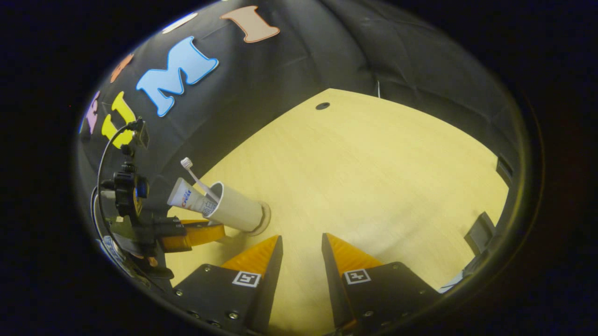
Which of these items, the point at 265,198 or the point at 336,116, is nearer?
the point at 265,198

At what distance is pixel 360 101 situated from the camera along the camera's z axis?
43.6cm

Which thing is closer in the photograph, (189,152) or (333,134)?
(333,134)

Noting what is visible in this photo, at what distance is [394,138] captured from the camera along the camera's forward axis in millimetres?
282

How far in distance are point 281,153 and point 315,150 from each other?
10.9 centimetres

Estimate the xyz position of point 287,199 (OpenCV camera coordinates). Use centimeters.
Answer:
(-2.6, 6.5, 31.1)

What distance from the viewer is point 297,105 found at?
62.3 cm

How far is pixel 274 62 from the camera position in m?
0.45

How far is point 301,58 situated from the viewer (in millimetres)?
467

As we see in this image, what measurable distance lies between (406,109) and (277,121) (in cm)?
49.1

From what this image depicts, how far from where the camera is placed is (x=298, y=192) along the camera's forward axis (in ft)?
1.02

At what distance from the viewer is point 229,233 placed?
313 millimetres

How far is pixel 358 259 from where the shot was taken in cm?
9.0

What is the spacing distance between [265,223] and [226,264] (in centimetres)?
20.9

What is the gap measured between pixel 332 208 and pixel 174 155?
72.1cm

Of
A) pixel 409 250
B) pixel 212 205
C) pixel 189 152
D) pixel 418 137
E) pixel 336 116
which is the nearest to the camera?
pixel 409 250

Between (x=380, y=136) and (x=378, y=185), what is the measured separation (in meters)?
0.14

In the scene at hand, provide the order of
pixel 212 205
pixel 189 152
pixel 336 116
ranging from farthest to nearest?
pixel 189 152, pixel 336 116, pixel 212 205

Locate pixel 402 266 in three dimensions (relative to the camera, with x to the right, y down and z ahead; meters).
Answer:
(0.068, 0.072, 0.062)

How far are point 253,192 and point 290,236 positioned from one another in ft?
0.57

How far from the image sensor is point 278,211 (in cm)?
29.9

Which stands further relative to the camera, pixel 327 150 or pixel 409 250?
pixel 327 150

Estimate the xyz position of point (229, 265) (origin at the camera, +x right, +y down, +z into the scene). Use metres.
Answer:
(-0.052, 0.079, 0.082)
